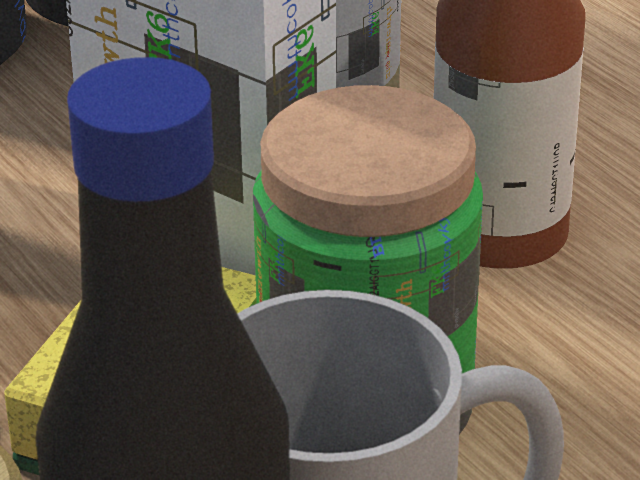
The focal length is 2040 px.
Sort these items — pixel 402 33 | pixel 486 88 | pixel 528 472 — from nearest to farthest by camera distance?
pixel 528 472
pixel 486 88
pixel 402 33

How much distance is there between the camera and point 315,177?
0.615 metres

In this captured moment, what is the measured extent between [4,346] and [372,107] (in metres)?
0.172

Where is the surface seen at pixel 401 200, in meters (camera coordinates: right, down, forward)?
(0.024, -0.012, 0.608)

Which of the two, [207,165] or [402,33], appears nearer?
[207,165]

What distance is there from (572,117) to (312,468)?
0.262 metres

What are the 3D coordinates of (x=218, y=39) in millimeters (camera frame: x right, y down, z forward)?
(-33, -65, 665)

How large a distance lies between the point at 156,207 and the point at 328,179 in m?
0.190

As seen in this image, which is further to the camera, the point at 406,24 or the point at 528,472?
the point at 406,24

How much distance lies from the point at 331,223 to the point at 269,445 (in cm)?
15.3

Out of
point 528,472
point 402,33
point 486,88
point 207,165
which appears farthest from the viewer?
point 402,33

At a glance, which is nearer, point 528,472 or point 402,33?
point 528,472

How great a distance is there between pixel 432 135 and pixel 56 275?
19.0cm

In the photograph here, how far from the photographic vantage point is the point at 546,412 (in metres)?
0.576

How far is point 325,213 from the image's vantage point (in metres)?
0.612

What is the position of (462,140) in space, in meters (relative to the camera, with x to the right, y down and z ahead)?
(0.044, -0.031, 0.631)

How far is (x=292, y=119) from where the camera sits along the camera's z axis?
25.26 inches

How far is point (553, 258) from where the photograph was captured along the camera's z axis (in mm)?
768

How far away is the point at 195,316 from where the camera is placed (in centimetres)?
44.8

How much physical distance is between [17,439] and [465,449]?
148 mm

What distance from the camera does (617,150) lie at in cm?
82.7

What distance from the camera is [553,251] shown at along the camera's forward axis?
768 mm

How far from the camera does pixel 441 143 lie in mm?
630
